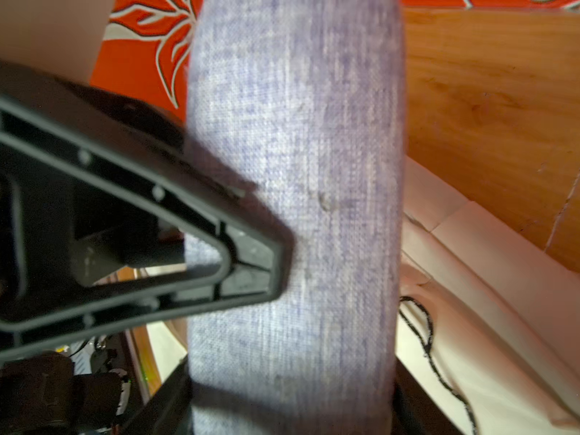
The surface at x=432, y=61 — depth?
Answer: 35 cm or so.
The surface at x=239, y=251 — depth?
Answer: 6 cm or so.
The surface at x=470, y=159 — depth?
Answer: 28 cm or so.
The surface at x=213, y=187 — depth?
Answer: 6 cm or so.
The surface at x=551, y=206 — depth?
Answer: 23 cm or so.
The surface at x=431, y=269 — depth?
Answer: 21 cm or so.
